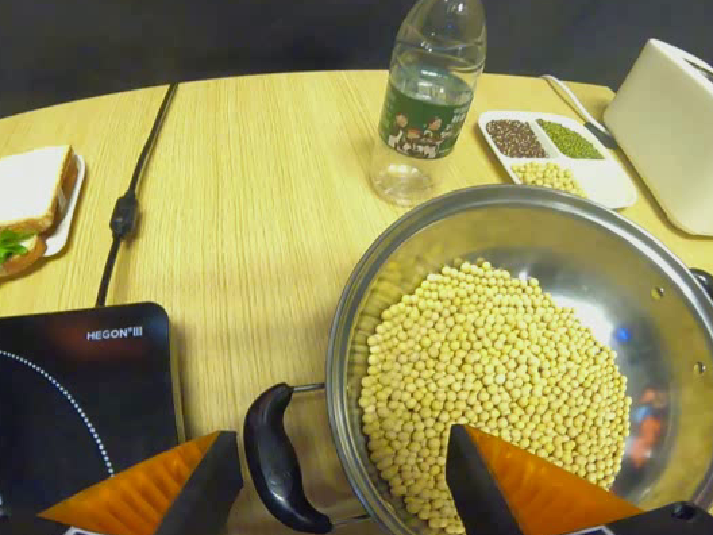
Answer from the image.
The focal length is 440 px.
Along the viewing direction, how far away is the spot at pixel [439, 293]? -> 27.5 cm
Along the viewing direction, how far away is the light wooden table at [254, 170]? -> 34.9 cm
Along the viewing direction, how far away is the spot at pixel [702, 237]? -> 37.2 cm
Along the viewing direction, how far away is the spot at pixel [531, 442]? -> 22.2 cm
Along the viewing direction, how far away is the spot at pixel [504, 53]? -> 50.9 cm
